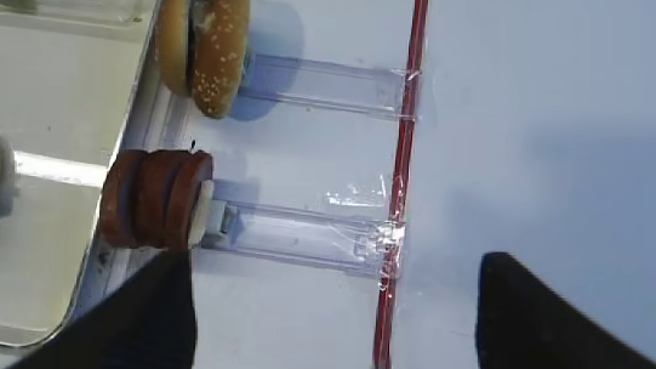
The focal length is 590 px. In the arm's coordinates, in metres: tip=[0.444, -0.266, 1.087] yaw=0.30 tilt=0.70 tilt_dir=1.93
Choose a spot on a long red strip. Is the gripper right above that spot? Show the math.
Long red strip: at (383, 333)
Spot straight below the gripper: (352, 321)
Offset right in the picture ≈ 0.020 m
Offset up in the picture ≈ -0.007 m
Picture right, in the arm's axes = (cos(yaw), sin(yaw)) = (cos(0.30), sin(0.30)) = (0.955, 0.296)
Picture up, in the arm's axes = (-sin(yaw), cos(yaw)) = (-0.296, 0.955)
Move = offset right × picture right + offset up × picture up = 0.020 × (0.955, 0.296) + (-0.007) × (-0.296, 0.955) = (0.021, -0.001) m
Target = tip + move = (0.444, -0.266) + (0.021, -0.001) = (0.465, -0.267) m
Distance to move = √(0.021² + (-0.001)²) = 0.021 m
Lined up (within 0.02 m)? 0.021 ≥ 0.02, so no
